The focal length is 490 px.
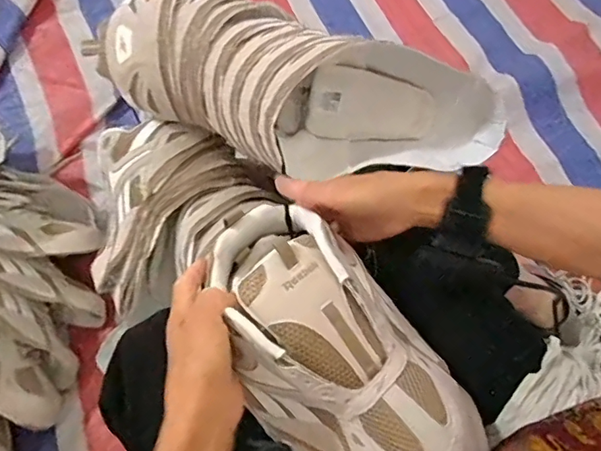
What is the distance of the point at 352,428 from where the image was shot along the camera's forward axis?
0.374 m

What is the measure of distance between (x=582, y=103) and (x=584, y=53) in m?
0.093

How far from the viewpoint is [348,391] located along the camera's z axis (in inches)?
14.47

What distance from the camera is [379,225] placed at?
41.2 cm

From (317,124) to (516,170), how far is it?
1.396 feet

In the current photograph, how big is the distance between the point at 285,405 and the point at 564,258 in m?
0.231

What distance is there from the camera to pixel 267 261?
1.231ft

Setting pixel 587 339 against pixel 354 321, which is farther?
pixel 587 339

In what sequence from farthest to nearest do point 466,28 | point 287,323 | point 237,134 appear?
point 466,28 → point 237,134 → point 287,323

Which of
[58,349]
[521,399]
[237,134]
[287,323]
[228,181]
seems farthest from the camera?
[58,349]

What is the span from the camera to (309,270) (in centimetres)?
37.7

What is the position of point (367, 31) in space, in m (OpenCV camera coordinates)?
(0.130, -0.372, 0.907)

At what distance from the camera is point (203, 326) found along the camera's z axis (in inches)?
13.33

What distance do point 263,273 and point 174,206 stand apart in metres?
0.220

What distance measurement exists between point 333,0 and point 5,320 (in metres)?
0.762

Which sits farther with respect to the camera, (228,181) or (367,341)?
(228,181)

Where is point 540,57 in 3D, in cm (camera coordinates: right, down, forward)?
(42.6, -29.8, 81.7)

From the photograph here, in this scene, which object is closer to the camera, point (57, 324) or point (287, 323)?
point (287, 323)

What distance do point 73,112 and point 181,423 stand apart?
773mm

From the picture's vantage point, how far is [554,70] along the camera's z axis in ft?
2.663

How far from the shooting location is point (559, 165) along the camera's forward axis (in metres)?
0.770

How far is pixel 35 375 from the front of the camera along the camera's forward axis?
0.727 meters

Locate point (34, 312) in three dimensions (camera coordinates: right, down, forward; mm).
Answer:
(-368, 117, 732)
